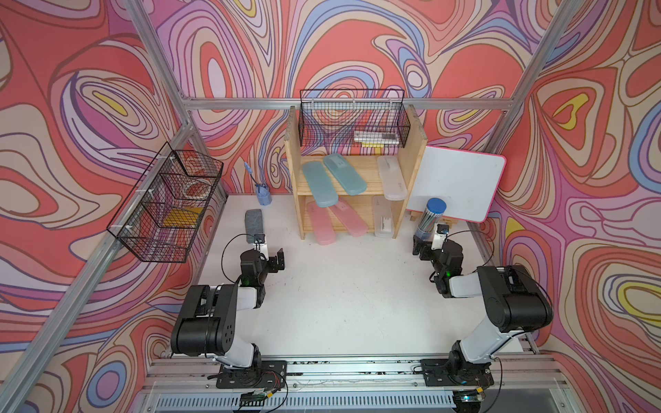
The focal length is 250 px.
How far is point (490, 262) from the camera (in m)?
1.03
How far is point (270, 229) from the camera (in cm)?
109.9
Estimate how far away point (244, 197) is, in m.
1.24
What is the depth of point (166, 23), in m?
0.74
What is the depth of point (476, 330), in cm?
59.8
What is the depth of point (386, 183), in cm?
86.9
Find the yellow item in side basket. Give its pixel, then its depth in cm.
(187, 216), 72.6 cm
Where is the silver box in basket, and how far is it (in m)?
(366, 136), 0.824 m
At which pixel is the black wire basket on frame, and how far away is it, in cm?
(158, 222), 75.1 cm
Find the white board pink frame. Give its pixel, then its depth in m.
(467, 181), 1.039 m
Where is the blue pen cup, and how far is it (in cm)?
(264, 197), 114.4 cm
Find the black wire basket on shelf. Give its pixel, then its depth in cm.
(354, 117), 98.2 cm
